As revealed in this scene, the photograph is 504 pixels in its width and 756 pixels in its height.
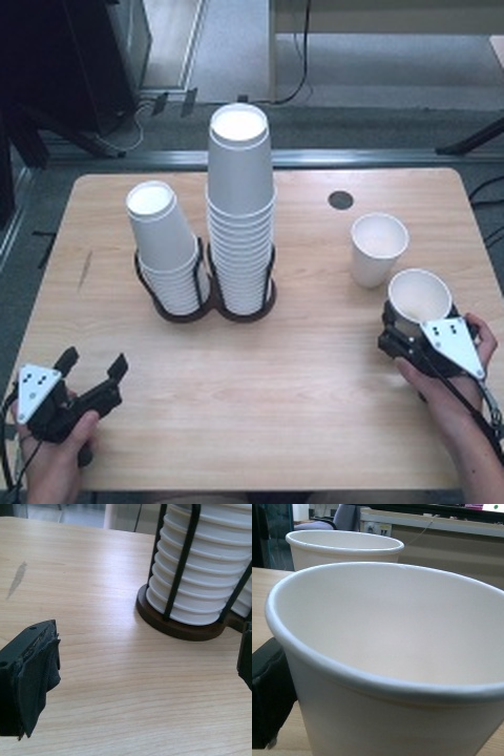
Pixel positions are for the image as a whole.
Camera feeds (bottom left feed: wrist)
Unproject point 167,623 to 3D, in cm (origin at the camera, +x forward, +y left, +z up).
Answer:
(23.0, -4.2, 0.7)

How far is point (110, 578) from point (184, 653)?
15.4cm

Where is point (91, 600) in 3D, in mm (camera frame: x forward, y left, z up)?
(261, 39, 34)

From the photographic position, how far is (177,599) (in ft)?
0.715

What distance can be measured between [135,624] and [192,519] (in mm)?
111

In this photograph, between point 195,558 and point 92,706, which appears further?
point 195,558

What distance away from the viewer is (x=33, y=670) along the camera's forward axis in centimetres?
7.5

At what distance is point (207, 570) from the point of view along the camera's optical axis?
19.3 centimetres

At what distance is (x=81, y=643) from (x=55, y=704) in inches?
2.48

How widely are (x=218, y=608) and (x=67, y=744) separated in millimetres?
182

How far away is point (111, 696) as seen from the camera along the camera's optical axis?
0.167 metres

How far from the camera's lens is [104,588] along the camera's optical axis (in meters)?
0.285

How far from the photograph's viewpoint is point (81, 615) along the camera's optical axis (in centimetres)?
23.4

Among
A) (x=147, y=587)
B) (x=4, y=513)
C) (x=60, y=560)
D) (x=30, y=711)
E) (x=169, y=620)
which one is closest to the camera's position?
(x=30, y=711)

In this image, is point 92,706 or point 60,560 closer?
point 92,706

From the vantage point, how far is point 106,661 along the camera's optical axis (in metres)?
0.192

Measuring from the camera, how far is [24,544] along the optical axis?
1.143ft

